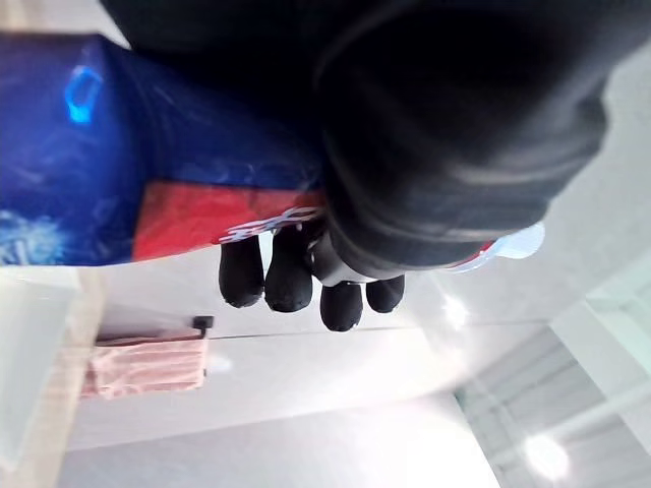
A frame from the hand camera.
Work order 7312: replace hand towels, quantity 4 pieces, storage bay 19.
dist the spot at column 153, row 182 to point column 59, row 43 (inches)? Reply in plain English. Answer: About 1.0 inches.
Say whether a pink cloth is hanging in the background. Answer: Yes, a pink cloth is hanging in the background.
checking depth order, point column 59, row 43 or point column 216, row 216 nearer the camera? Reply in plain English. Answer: Point column 59, row 43.
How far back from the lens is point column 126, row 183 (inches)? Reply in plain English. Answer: The depth is 2.5 inches.
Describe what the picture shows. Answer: A black hand-like gripper holds a shiny blue and red package in a bright, pale room, with a pink cloth hanging in the background and lights shining.
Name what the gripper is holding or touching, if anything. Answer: A shiny blue and red package
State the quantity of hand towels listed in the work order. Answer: 4 pieces
